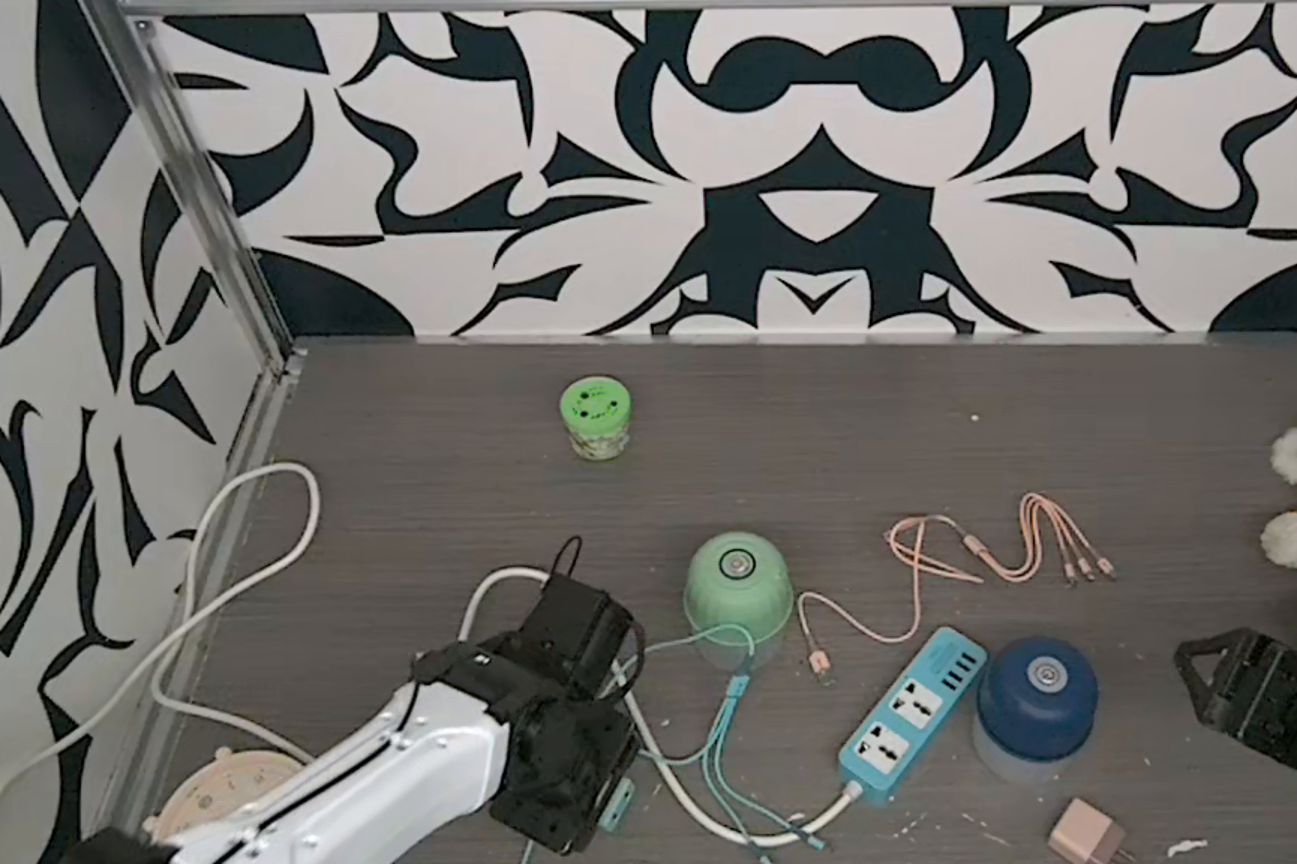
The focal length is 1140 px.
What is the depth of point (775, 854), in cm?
87.1
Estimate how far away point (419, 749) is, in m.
0.560
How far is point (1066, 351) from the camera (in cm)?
122.6
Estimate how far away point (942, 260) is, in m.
1.191
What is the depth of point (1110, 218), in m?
1.156
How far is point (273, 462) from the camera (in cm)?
112.4
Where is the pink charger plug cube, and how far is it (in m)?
(1086, 836), 0.865 m
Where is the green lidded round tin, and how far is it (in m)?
(597, 413), 1.099 m
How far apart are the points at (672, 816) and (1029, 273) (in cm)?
66.6
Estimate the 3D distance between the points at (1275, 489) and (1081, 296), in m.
0.282
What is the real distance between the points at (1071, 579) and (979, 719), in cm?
20.9
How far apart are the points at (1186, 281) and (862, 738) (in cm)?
63.6
